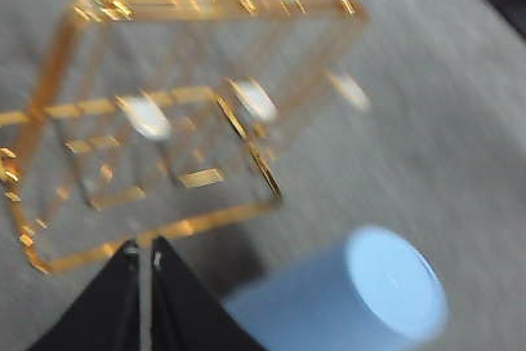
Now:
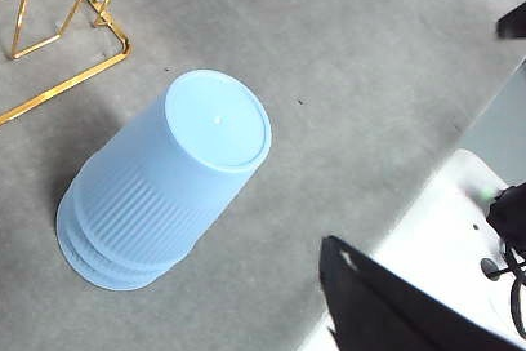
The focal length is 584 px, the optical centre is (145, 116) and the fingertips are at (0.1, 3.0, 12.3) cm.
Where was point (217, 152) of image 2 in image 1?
[394, 311]
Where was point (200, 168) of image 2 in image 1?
[375, 322]
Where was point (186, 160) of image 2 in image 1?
[362, 311]
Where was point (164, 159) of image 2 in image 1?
[338, 305]
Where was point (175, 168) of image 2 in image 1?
[348, 316]
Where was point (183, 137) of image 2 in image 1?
[361, 287]
